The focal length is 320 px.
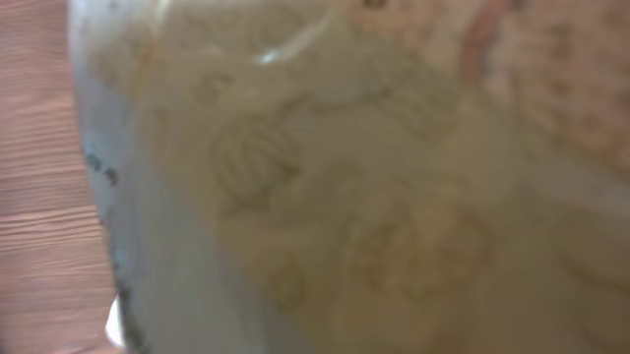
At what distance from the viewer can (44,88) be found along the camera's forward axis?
325 millimetres

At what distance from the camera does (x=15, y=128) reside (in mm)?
329

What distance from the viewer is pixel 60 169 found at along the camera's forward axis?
336 mm

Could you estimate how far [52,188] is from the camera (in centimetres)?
33.8

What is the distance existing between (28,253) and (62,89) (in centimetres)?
18.2

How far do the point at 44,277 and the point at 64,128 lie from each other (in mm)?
168

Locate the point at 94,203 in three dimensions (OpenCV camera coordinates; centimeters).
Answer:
(-24.0, 2.7, 34.3)

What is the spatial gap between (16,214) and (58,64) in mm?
168

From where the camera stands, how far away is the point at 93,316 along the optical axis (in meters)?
0.359

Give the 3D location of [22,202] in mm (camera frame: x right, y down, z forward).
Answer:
(-315, 26, 339)

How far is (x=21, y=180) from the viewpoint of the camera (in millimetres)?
336

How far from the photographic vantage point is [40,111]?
0.328 meters

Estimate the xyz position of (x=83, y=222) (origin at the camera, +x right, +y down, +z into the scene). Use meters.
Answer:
(-0.253, 0.049, 0.344)

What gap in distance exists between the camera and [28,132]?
330 millimetres

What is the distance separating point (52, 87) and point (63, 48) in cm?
4.1

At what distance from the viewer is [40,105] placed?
32.8cm

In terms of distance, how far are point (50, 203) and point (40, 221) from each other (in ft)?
0.079
